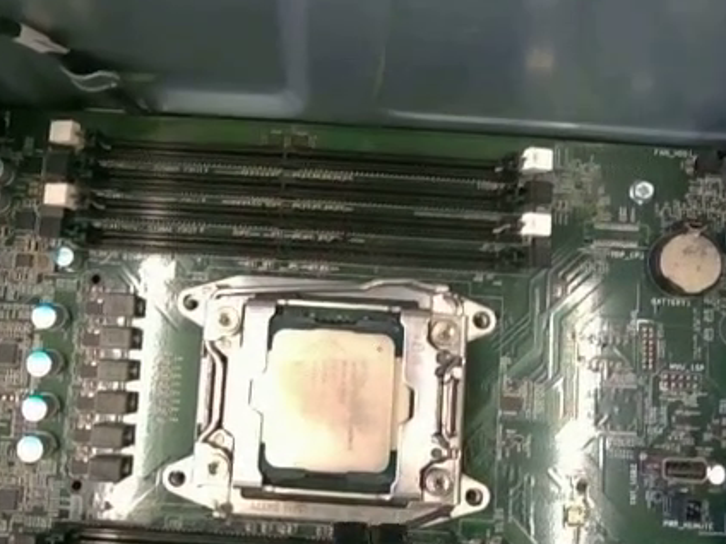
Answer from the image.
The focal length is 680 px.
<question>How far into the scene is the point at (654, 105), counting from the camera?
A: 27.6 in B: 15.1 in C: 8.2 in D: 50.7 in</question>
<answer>C: 8.2 in</answer>
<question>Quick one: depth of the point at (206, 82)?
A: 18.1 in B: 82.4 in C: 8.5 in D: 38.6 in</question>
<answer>C: 8.5 in</answer>
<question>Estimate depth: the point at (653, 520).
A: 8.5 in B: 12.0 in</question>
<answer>A: 8.5 in</answer>
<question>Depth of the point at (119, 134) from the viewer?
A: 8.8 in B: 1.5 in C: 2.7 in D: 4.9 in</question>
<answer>A: 8.8 in</answer>
